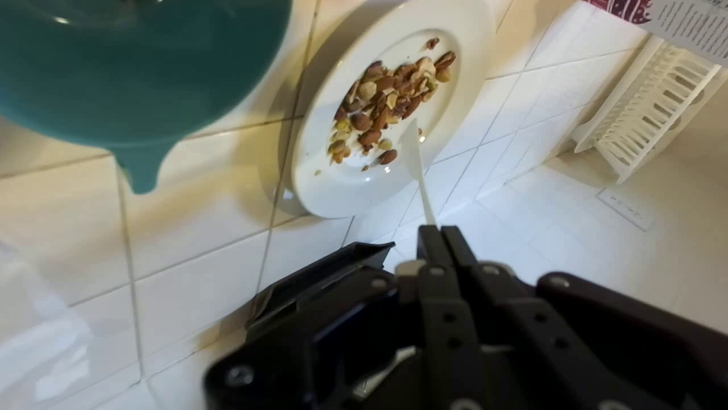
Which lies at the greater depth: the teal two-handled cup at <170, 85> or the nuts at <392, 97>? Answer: nuts
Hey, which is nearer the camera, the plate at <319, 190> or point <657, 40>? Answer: plate at <319, 190>
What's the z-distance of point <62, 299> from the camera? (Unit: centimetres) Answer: 25.8
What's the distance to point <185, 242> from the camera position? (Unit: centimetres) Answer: 30.3
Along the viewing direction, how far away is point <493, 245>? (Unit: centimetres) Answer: 68.3
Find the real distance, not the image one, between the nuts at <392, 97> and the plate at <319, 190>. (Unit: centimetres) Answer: 9.4
